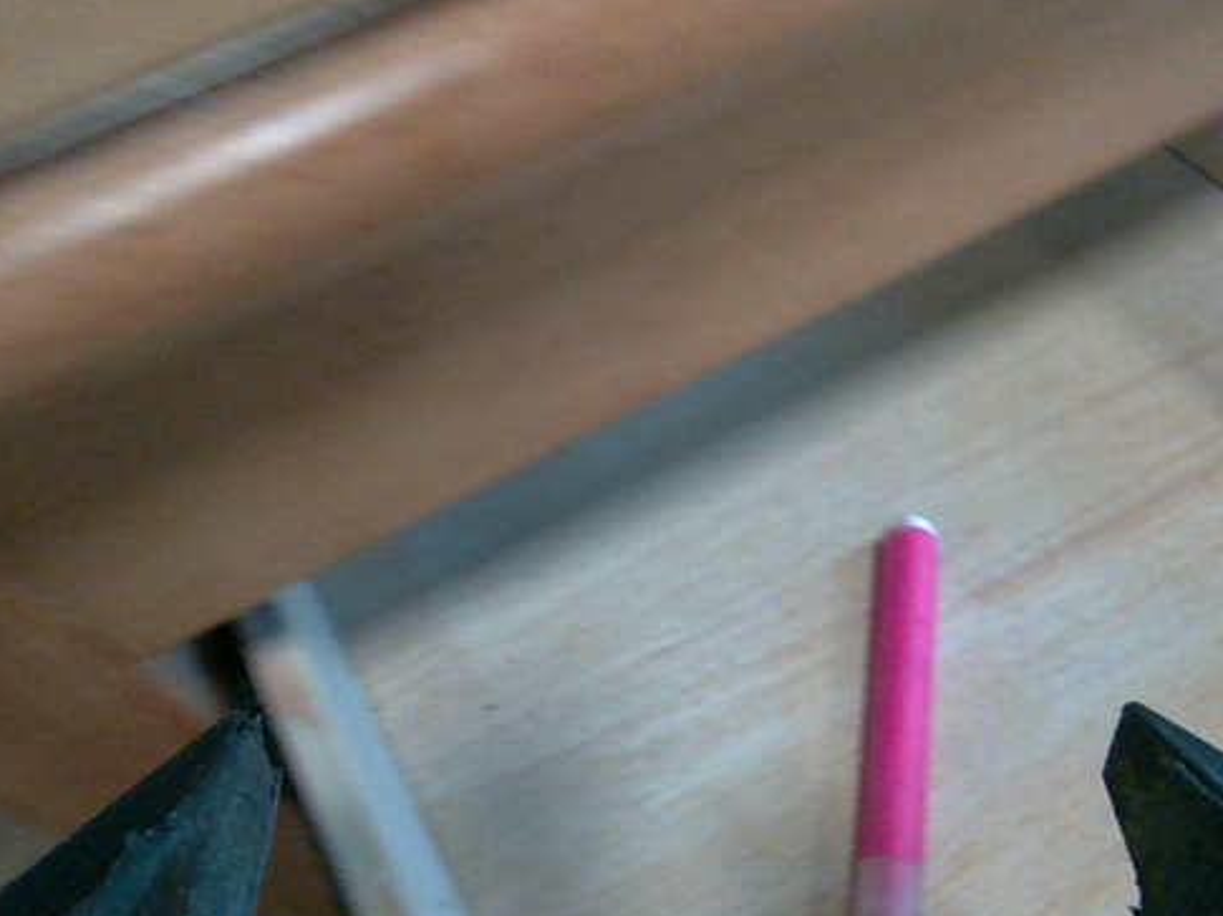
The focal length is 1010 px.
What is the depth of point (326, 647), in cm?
23.4
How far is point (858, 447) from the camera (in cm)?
30.6
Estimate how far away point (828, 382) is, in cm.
31.9
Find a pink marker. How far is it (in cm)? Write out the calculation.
Pixel: (891, 833)
Edges: (864, 769), (930, 772)
Size in the image = √((930 - 864)² + (772 - 769)²) = 66 px
Actual size ≈ 1.6 cm
Distance from the camera = focal length · actual size / size in the image = 1010 · 1.6 / 66 = 24.5 cm
